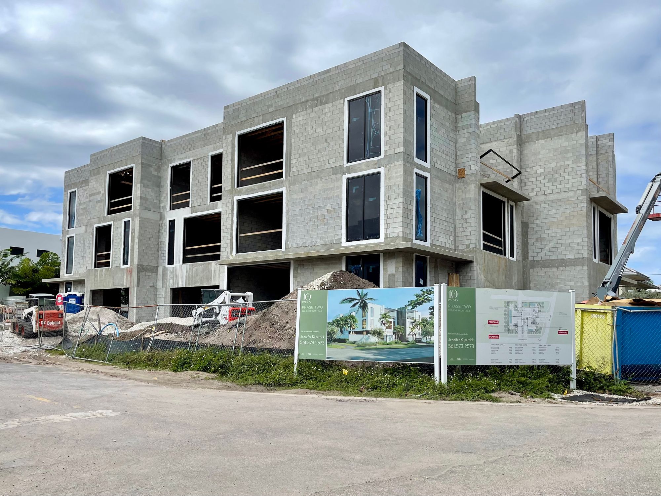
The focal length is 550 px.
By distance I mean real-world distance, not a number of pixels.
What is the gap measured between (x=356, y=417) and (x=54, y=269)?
1966 inches

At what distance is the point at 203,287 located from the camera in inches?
1236

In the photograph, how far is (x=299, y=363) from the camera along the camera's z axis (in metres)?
13.3

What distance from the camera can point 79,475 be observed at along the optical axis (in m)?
5.71

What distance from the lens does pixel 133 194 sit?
112 feet

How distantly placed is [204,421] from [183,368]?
762 centimetres

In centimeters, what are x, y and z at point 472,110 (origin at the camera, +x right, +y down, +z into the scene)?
(612, -593, 2370)

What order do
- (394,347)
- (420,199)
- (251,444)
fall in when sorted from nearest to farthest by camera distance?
(251,444) → (394,347) → (420,199)

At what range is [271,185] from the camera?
25.2 m

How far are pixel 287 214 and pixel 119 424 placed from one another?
16749 mm

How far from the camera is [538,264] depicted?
86.8 ft

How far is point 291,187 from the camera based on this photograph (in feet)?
80.0

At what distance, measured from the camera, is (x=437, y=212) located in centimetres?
2230

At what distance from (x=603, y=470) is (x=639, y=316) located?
8.45m

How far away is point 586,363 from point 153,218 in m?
27.2

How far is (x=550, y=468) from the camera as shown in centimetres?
609

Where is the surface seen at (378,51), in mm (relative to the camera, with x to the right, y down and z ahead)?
(1921, -7835, 21922)

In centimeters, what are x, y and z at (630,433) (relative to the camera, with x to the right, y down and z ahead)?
(439, 271, 803)

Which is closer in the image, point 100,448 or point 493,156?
point 100,448

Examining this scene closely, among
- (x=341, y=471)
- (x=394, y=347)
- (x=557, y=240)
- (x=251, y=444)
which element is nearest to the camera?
(x=341, y=471)

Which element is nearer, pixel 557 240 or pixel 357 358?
pixel 357 358

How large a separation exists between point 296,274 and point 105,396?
1333cm

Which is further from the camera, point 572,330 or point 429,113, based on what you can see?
point 429,113
